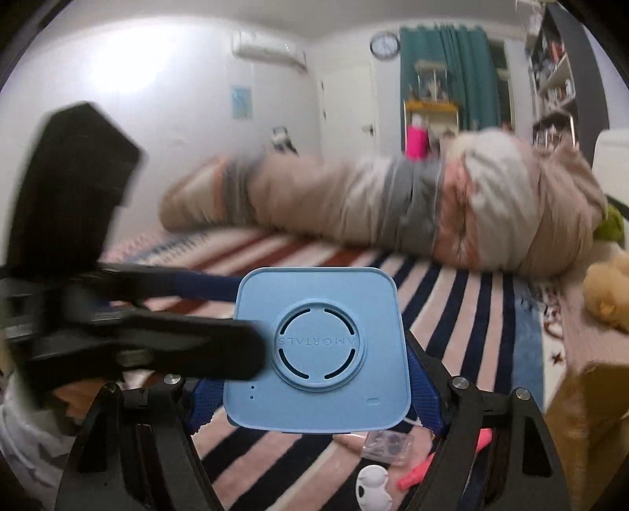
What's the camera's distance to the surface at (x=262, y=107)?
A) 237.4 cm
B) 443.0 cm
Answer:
A
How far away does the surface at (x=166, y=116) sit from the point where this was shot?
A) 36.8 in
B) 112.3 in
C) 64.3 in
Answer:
C
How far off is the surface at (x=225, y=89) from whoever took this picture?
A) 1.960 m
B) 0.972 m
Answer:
A
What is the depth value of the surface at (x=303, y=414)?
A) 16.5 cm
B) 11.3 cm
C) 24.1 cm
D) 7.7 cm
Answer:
D
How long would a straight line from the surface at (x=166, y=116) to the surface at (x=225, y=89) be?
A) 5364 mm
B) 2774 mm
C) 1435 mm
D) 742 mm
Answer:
D
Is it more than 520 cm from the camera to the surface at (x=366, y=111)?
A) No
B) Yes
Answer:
A
